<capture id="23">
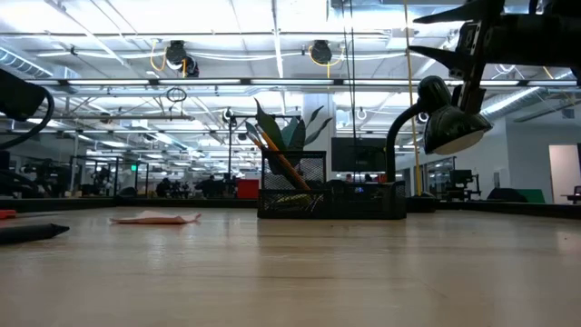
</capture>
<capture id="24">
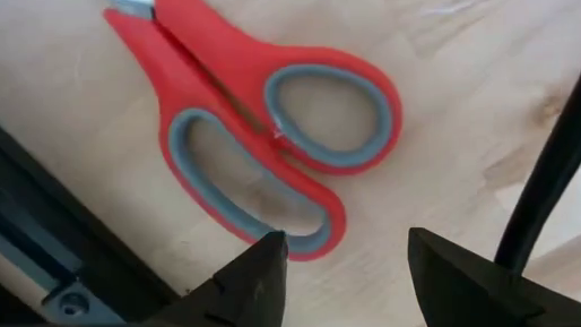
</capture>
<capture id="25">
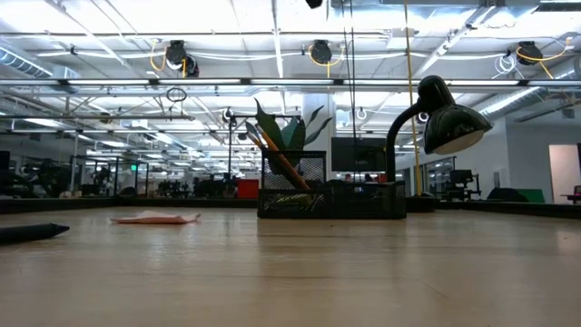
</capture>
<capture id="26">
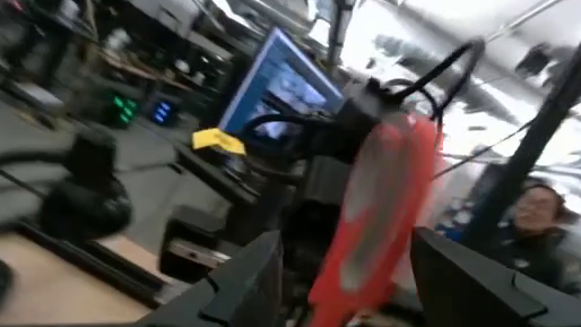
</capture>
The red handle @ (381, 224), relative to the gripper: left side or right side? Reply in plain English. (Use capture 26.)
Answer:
Easy: right.
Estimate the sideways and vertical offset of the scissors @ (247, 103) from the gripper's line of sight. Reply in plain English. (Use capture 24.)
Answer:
Go 3.2 cm to the left and 3.6 cm up.
